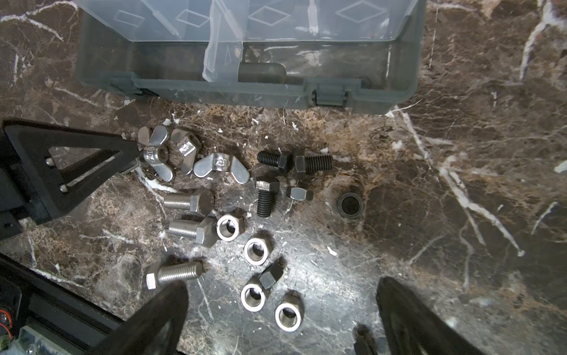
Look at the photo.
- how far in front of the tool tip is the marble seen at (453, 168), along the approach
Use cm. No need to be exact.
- Roughly 9 cm
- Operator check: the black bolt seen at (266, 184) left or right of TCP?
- Left
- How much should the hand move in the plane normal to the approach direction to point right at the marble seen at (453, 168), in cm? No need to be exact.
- 14 cm to the right / 2 cm up
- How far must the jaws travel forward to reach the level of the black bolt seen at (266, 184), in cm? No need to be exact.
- Roughly 9 cm
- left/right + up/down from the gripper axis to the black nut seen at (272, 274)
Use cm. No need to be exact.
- 1 cm to the left / 6 cm down
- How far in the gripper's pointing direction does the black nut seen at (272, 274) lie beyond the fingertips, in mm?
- Roughly 57 mm
